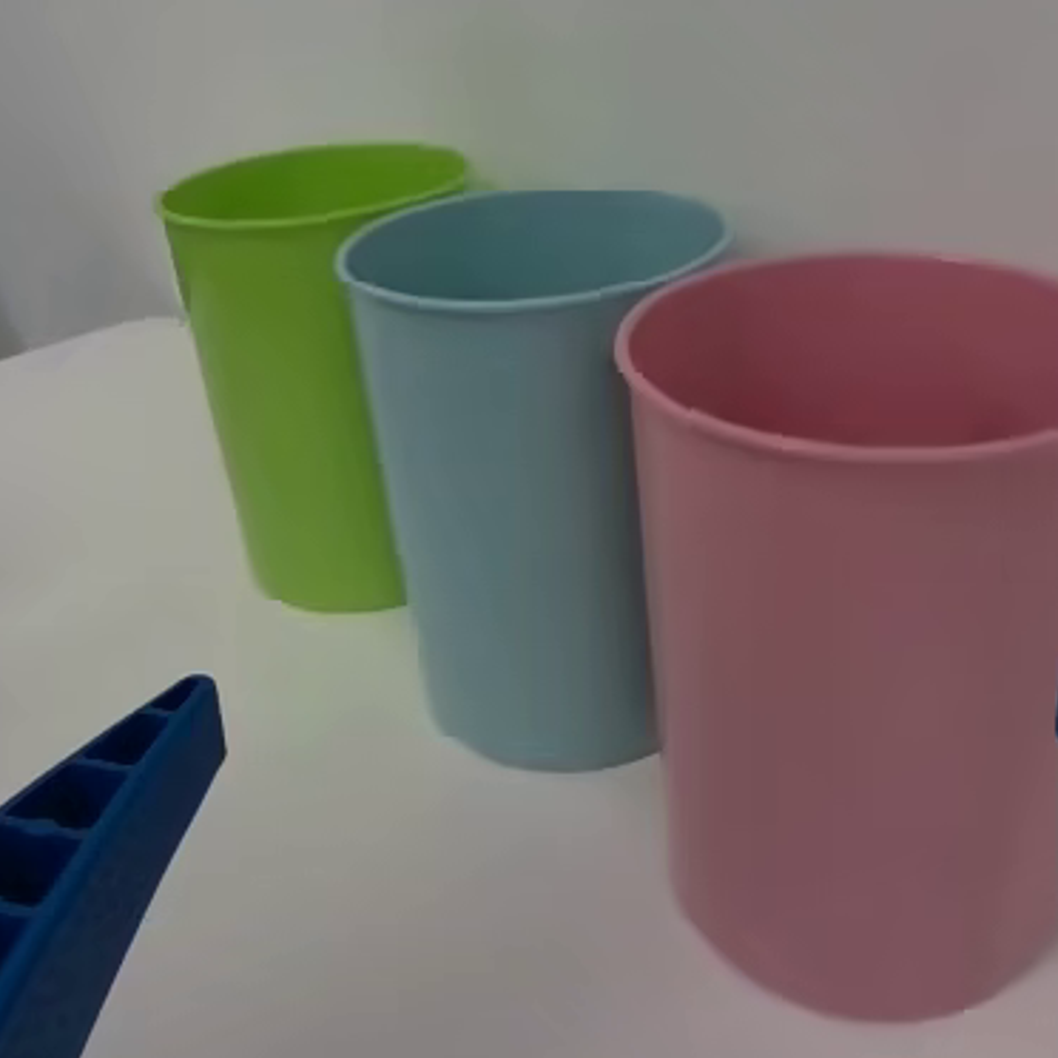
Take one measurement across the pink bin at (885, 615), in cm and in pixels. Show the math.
Actual span ≈ 26.4 cm
Edge pixels: (778, 992), (901, 257)
Span in the image = √((901 - 778)² + (992 - 257)²) = 745 px
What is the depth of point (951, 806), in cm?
33.6
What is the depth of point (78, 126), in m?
1.050
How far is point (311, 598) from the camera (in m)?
0.608
